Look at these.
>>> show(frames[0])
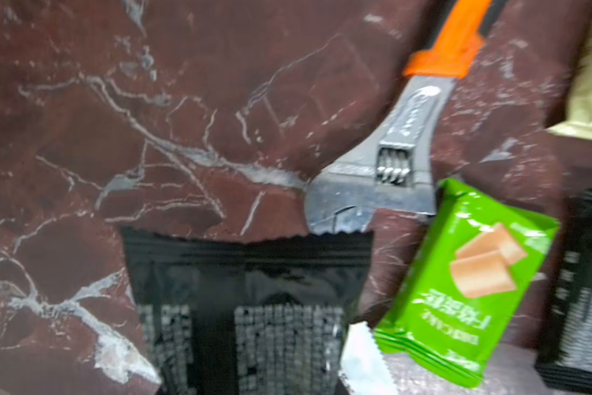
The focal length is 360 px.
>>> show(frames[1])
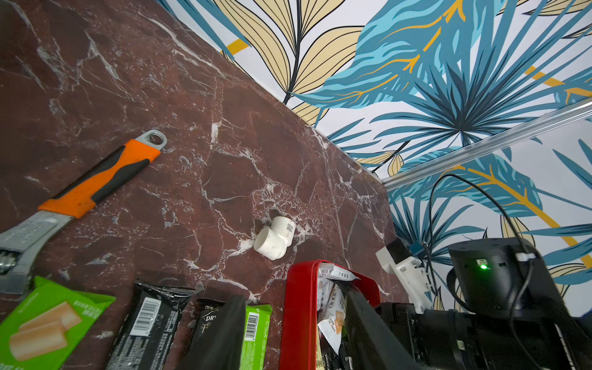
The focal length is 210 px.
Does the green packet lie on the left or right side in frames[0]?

right

